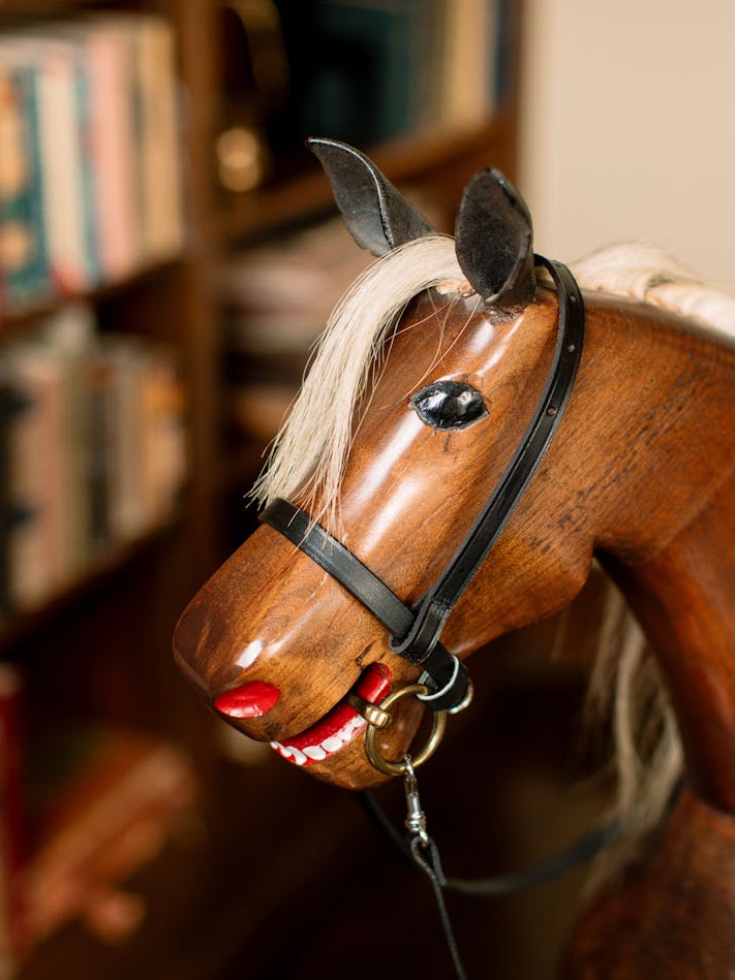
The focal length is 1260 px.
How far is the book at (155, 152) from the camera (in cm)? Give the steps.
Edges: (153, 17), (166, 256)
Actual span ≈ 28.0 cm
Span in the image = √((166 − 153)² + (256 − 17)²) = 239 px
Depth = focal length × actual span ÷ span in the image = 1260 × 28.0 ÷ 239 = 147.6 cm
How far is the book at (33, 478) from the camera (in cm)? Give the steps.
Edges: (33, 347), (38, 605)
Actual span ≈ 29.0 cm
Span in the image = √((38 − 33)² + (605 − 347)²) = 258 px
Depth = focal length × actual span ÷ span in the image = 1260 × 29.0 ÷ 258 = 141.6 cm
